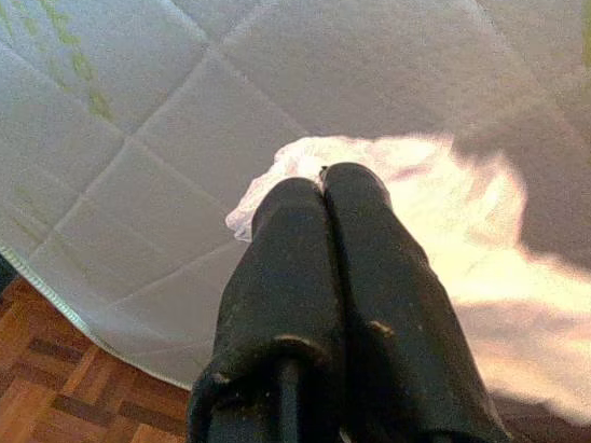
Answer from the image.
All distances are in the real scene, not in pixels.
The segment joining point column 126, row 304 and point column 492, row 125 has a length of 47.1 cm.
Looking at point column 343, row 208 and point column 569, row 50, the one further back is point column 569, row 50.
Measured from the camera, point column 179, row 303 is 47.1 cm away.
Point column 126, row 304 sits 53.3 cm from the camera.
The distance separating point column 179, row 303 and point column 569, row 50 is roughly 41.5 cm.
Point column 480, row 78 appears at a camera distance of 17.9 cm.
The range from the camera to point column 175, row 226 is 35.2 cm.
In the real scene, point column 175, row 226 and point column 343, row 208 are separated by 29.7 cm, point to point.
